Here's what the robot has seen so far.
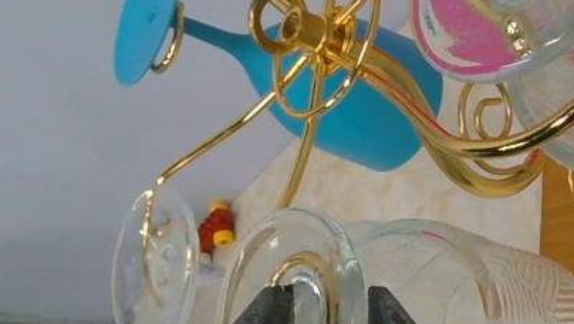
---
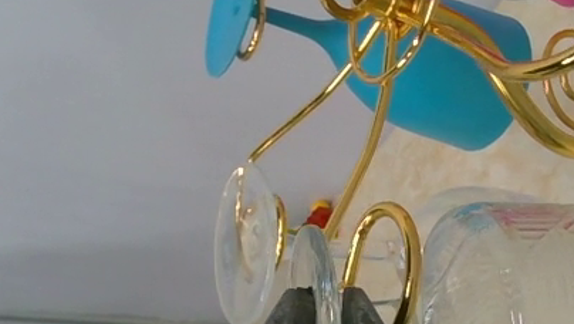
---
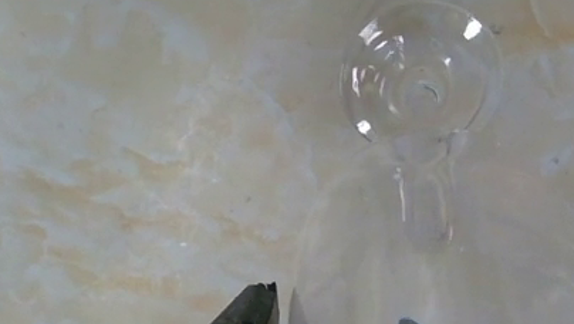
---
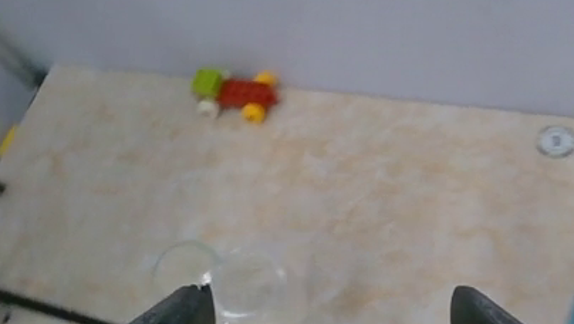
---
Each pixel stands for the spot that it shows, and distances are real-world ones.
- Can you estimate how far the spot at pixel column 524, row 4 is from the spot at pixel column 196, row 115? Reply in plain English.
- About 44.4 cm apart.
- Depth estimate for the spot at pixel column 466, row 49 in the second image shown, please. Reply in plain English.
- I'd estimate 21.2 cm.
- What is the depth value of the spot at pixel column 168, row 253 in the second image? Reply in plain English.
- Its depth is about 95.7 cm.
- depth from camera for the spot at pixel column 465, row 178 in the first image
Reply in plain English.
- I'd estimate 24.7 cm.
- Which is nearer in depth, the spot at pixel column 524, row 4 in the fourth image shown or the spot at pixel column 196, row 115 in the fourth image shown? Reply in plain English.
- The spot at pixel column 524, row 4 in the fourth image shown is nearer the lens.
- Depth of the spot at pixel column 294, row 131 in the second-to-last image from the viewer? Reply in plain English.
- It's roughly 27.1 cm from the lens.
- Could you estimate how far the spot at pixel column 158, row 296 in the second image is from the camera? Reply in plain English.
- Close to 105.3 cm.
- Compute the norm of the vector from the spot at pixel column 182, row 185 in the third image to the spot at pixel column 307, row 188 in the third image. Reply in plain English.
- Around 5.5 cm.
